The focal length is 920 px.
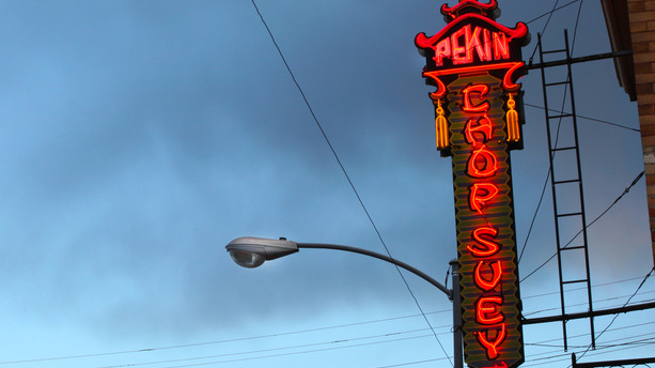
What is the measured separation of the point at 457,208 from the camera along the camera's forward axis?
47.0ft

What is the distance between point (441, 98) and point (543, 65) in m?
2.15

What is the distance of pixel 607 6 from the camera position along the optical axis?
14.2 m

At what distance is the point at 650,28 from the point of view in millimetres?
9007

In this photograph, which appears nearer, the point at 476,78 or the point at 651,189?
the point at 651,189

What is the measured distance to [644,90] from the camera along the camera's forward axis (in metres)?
8.83

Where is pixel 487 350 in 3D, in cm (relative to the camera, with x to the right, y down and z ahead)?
(236, 245, 1354)

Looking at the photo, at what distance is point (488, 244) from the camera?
46.3ft

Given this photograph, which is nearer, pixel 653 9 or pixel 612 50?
pixel 653 9

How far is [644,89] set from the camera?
884 cm

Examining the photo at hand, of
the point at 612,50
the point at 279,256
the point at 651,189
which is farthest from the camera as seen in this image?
the point at 612,50

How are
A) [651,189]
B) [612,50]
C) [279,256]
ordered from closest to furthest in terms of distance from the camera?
[651,189] < [279,256] < [612,50]

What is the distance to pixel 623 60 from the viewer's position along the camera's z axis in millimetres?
15933

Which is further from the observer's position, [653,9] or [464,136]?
[464,136]

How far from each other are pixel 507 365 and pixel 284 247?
3.64 metres

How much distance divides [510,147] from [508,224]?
138 centimetres

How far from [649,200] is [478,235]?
5744mm

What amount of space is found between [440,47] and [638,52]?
716cm

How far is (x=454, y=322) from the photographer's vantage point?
13.4 m

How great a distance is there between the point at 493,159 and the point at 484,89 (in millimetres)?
1345

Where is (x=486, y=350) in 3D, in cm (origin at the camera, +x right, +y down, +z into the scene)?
(235, 245, 1355)

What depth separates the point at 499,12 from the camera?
644 inches

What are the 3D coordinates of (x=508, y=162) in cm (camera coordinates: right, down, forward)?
(286, -35, 1459)
